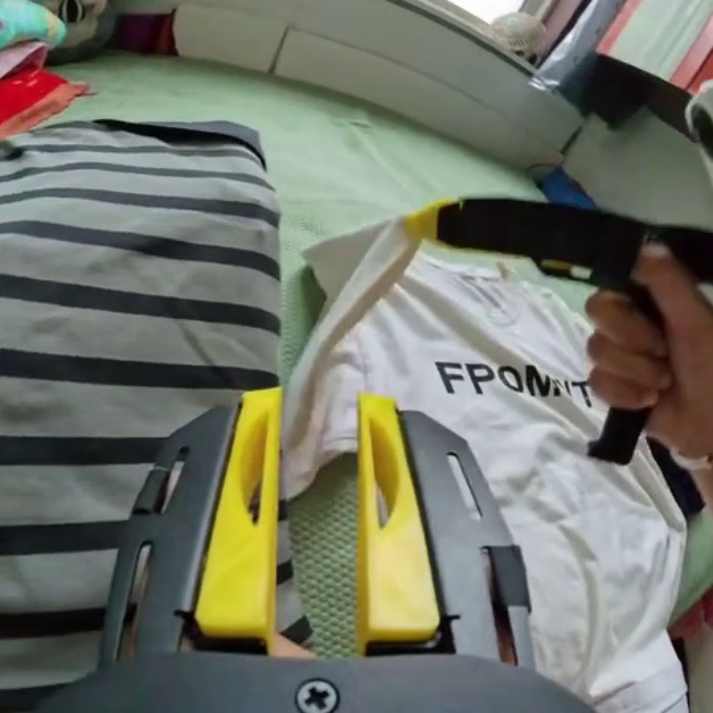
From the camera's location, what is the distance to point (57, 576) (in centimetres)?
10.8

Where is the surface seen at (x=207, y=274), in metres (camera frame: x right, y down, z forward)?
(-0.088, -0.051, 0.212)

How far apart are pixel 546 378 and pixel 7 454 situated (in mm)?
609

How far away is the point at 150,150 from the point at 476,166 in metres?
1.35

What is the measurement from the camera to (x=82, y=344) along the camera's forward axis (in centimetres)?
15.3

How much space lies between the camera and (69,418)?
139mm

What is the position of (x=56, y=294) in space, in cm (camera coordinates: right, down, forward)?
(-14.9, -3.8, 15.0)

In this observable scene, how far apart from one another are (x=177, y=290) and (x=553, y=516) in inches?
17.54

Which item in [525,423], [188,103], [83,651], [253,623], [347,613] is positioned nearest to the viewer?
[253,623]

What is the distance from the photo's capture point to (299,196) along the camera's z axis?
59.5cm

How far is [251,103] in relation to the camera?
906 mm

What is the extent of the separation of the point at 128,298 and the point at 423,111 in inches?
66.92

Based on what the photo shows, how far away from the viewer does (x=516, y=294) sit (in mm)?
659

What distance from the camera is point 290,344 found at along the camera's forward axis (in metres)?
0.38

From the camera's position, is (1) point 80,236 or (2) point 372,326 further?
(2) point 372,326

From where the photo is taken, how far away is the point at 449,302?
540 millimetres

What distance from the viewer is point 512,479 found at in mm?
393

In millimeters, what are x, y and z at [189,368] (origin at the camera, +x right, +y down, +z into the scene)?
(-89, 4, 189)

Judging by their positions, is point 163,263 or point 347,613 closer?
point 163,263

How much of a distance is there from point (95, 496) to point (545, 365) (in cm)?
59.3

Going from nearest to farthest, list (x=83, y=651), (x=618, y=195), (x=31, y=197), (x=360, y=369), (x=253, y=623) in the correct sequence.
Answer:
1. (x=253, y=623)
2. (x=83, y=651)
3. (x=31, y=197)
4. (x=360, y=369)
5. (x=618, y=195)

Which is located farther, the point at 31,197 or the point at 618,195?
the point at 618,195

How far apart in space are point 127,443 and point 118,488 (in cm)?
2.2
